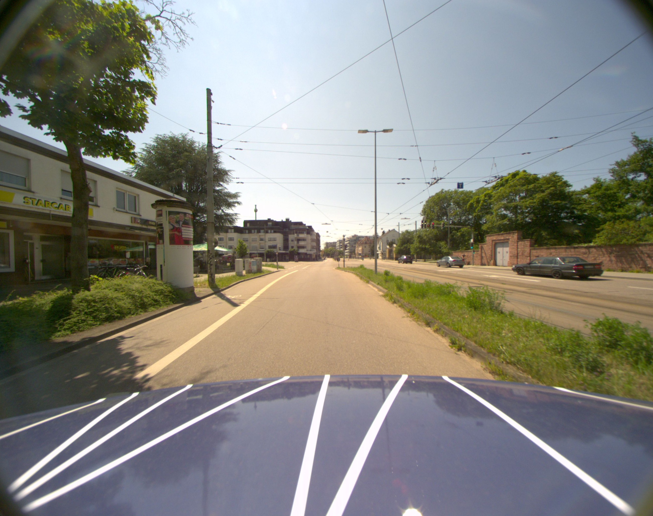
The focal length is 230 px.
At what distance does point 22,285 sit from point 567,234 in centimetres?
4557

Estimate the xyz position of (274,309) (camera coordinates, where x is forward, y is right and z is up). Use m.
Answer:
(7.64, -1.77, -1.64)

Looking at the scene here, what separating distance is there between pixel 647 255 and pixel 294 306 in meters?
22.2

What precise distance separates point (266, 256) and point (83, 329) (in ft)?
234

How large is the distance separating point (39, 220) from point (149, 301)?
8861 mm

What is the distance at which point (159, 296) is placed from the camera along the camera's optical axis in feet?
25.5

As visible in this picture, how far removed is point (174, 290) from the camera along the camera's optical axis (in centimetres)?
863

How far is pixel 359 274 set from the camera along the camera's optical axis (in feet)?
61.8

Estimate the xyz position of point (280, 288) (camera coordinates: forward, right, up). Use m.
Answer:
(12.88, -2.68, -1.59)

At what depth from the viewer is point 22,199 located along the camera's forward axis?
9925mm

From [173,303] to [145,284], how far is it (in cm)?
113

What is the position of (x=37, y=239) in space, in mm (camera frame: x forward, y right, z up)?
(12686, -16047, 1170)

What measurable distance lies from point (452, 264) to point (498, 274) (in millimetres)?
8316

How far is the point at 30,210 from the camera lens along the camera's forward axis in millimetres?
10222

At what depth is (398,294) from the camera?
8406mm

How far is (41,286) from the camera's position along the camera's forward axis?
1193cm

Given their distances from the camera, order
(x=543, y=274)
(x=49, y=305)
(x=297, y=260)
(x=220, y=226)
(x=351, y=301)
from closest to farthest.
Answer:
1. (x=49, y=305)
2. (x=351, y=301)
3. (x=543, y=274)
4. (x=220, y=226)
5. (x=297, y=260)

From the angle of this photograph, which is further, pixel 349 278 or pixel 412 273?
pixel 412 273

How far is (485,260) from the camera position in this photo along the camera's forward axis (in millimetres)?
29631

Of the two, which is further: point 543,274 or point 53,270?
point 543,274

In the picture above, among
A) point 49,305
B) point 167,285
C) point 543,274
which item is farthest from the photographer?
point 543,274

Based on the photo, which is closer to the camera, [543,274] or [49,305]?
[49,305]

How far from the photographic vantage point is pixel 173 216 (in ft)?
32.1
